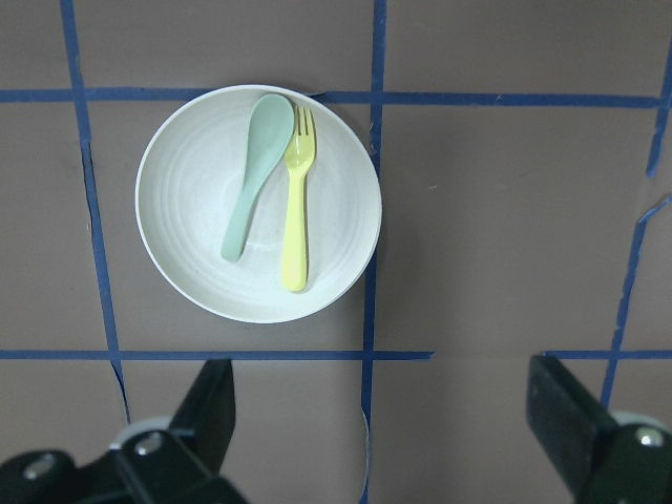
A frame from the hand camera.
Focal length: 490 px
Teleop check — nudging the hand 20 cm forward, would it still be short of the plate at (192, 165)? Yes.
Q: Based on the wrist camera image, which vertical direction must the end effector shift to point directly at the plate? I'd say up.
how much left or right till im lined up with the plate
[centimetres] 14.4 cm left or so.
